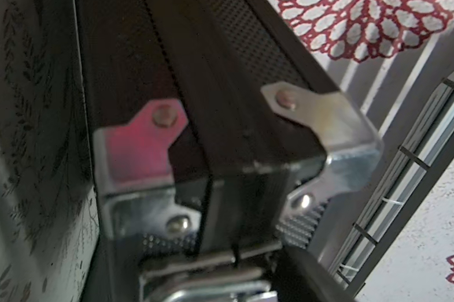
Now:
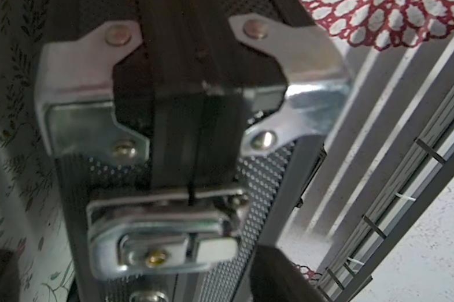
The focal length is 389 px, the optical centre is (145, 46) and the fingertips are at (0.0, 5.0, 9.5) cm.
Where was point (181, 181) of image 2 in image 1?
[227, 244]
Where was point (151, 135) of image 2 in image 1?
[204, 210]
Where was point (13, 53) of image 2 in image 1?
[15, 100]
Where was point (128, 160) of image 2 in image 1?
[179, 233]
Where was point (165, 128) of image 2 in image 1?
[218, 203]
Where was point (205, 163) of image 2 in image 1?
[249, 227]
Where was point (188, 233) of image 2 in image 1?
[235, 293]
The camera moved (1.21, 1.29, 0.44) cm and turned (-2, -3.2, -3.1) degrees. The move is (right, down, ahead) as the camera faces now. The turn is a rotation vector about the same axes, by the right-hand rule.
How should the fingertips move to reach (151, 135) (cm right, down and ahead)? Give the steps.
Match in image 1: (204, 210)
Lens distortion: small, but non-square pixels can throw off triangulation
Depth ~ 7.6 cm
Right of the camera = (x - centre x) * depth / focal length = (151 - 145) * 7.6 / 389 = 0.1 cm
Down from the camera = (y - centre y) * depth / focal length = (135 - 46) * 7.6 / 389 = 1.7 cm
Offset = (right, down, depth) - fingertips = (0.1, 1.7, 7.6) - (0.0, 5.0, 9.5) = (0.1, -3.3, -1.9) cm
Between the fingers? no
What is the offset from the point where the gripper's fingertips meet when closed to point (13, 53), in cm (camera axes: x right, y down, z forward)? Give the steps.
Match in image 1: (15, 100)
Lens distortion: small, but non-square pixels can throw off triangulation
Depth ~ 20.4 cm
Right of the camera = (x - centre x) * depth / focal length = (13 - 145) * 20.4 / 389 = -6.9 cm
Down from the camera = (y - centre y) * depth / focal length = (53 - 46) * 20.4 / 389 = 0.4 cm
Offset = (right, down, depth) - fingertips = (-6.9, 0.4, 20.4) - (0.0, 5.0, 9.5) = (-6.9, -4.6, 10.9) cm
Between the fingers? no
